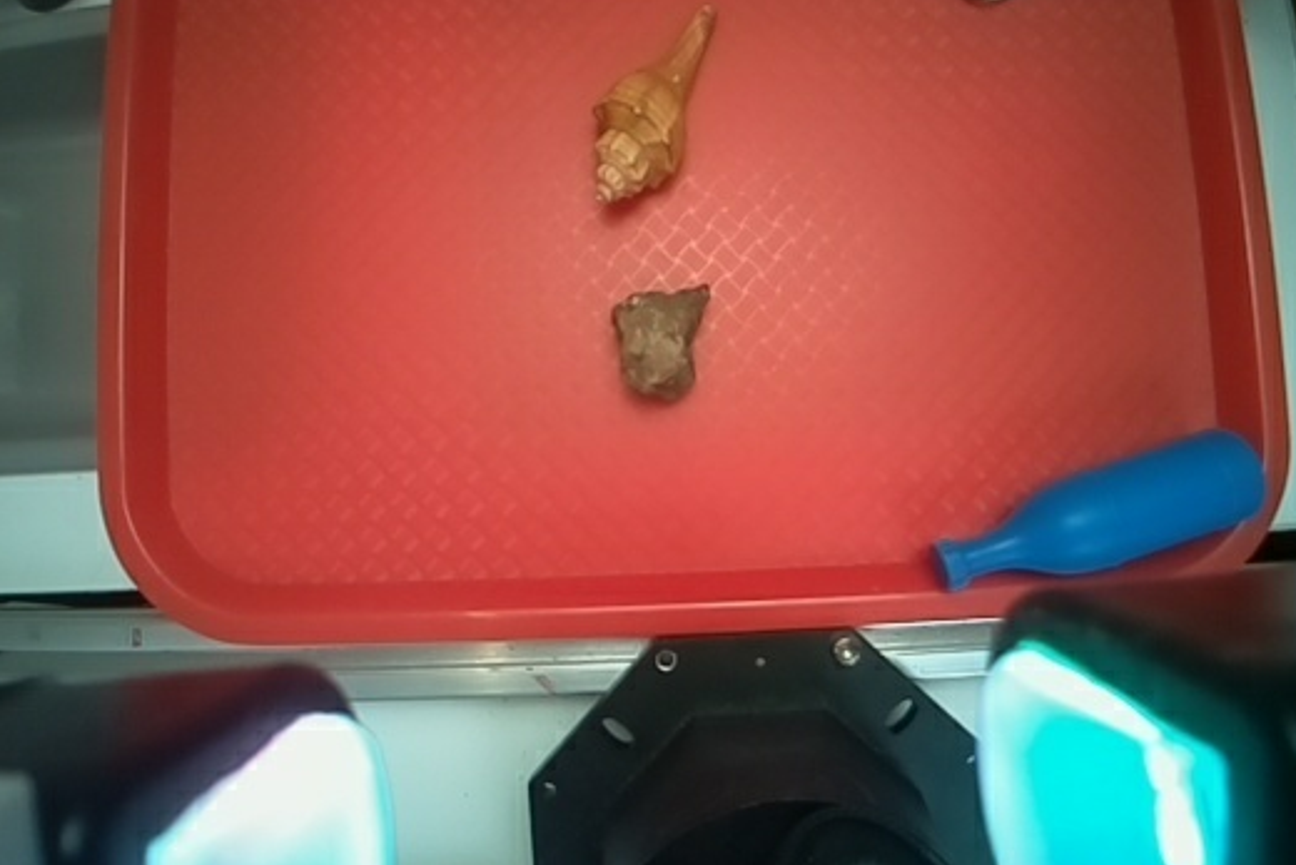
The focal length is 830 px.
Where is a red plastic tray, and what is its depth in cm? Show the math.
Location: (387, 562)
Opposite edges: (103, 228), (1264, 228)
Span in the image = 1264 - 103 = 1161 px
Actual span: about 40.4 cm
Distance from the camera = focal length * actual span / span in the image = 830 * 40.4 / 1161 = 28.9 cm
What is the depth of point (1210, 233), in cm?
28.7
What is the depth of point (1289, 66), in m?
0.304
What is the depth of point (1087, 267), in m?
0.289
